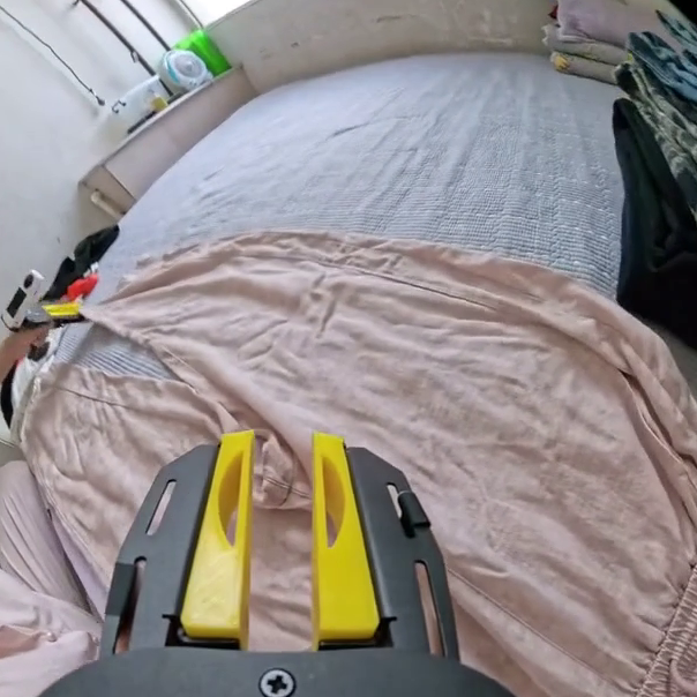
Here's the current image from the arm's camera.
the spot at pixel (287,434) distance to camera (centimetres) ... 25.4
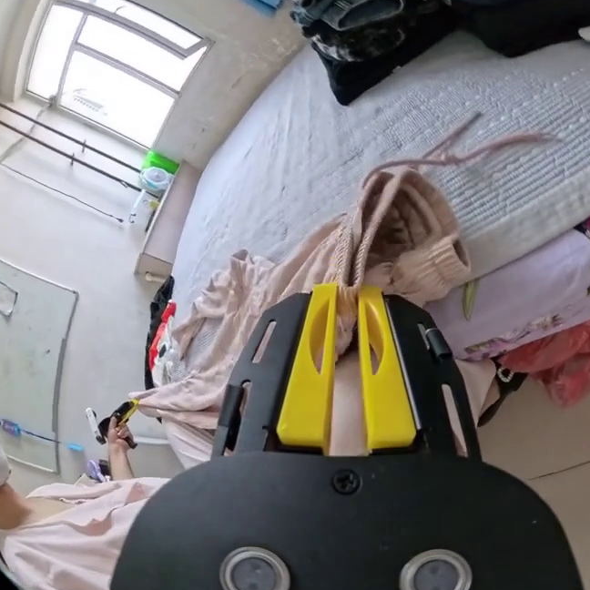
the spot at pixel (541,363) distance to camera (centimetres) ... 29.6
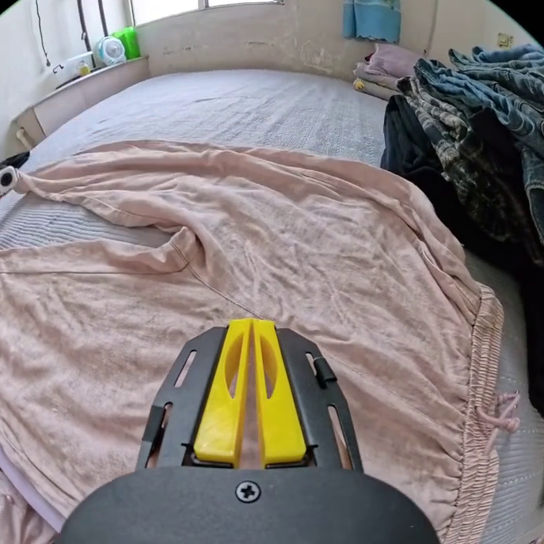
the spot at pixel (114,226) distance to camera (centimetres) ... 25.6
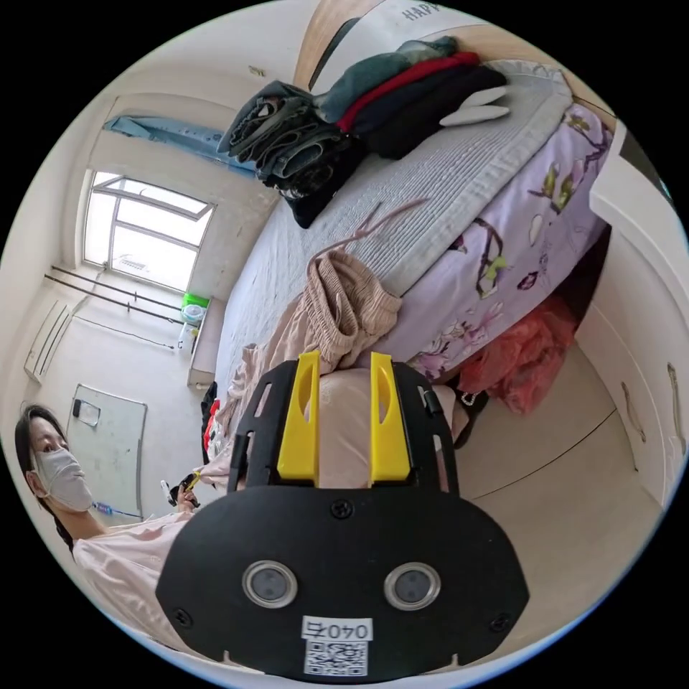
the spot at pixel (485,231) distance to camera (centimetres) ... 17.1
